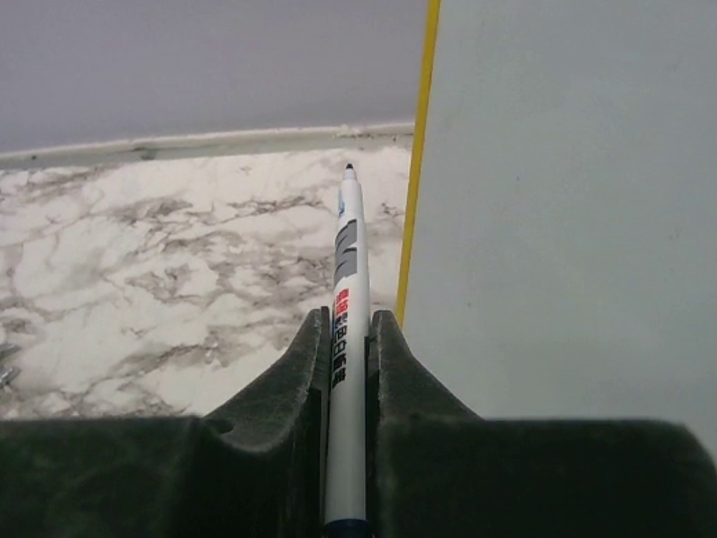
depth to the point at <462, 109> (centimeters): 24
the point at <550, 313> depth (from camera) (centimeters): 25
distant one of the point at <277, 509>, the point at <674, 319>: point at <674, 319>
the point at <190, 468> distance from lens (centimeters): 4
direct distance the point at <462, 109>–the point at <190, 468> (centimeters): 22
